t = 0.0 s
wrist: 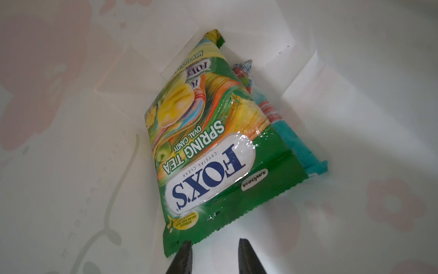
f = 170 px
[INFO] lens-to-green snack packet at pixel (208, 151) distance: 135 mm
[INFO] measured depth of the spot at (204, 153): 136 mm
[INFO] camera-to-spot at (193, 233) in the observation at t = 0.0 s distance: 132 mm
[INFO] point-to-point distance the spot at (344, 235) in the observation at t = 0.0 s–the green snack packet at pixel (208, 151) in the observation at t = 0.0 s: 124 mm
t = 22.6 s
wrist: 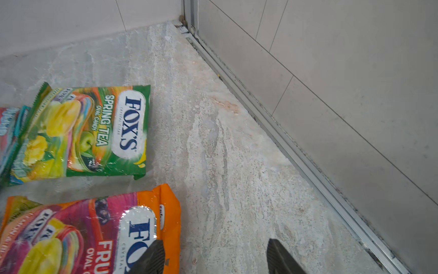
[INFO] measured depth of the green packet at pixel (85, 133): 202 mm
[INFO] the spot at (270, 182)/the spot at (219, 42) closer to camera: The spot at (270, 182)
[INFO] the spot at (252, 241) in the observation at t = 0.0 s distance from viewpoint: 161 mm
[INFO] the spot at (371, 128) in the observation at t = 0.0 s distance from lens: 137 mm
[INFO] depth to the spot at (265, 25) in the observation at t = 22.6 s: 283 mm
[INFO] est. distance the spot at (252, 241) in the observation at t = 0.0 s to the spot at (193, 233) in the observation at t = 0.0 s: 65 mm
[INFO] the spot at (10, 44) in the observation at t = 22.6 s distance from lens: 310 mm
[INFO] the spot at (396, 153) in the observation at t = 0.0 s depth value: 127 mm
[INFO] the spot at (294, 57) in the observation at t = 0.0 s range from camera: 180 mm
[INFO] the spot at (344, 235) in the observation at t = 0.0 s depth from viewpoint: 131 mm
